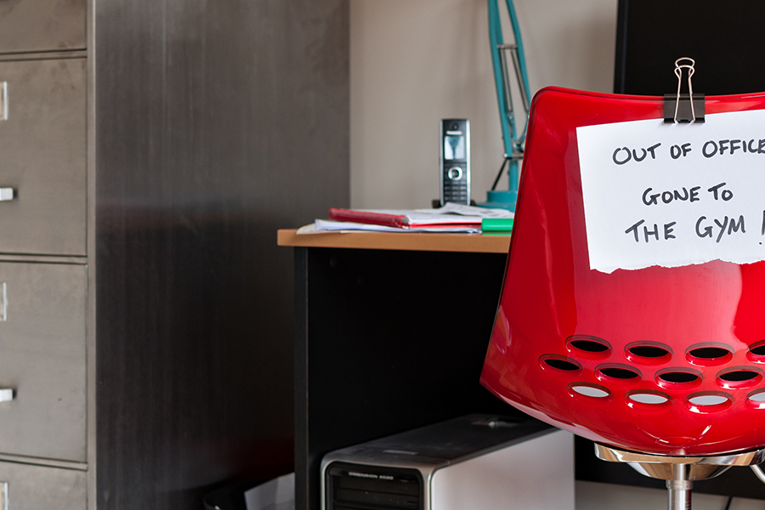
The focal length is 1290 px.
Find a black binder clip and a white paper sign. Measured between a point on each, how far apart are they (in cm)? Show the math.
Black binder clip: pixel (682, 102), depth: about 130.5 cm
White paper sign: pixel (690, 189), depth: about 131.3 cm
Offset across the image: about 8.9 cm
Depth offset = 131.3 - 130.5 = 0.8 cm
Total distance = sqrt(offset across the image^2 + depth offset^2) = sqrt(8.9^2 + 0.8^2) = 8.9 cm
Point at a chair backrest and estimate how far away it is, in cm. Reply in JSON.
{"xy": [680, 314], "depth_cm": 132.2}
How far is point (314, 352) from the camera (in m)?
1.78
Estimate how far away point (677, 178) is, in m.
1.31
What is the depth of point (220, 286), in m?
2.08
